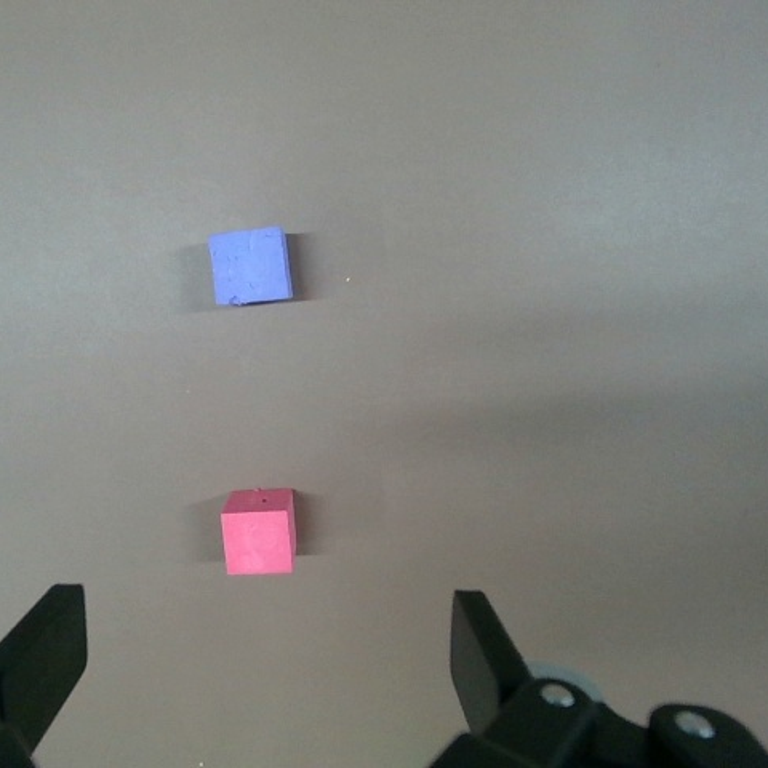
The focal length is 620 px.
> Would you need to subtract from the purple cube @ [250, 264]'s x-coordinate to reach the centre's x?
no
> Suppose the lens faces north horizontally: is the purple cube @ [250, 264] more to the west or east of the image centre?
west
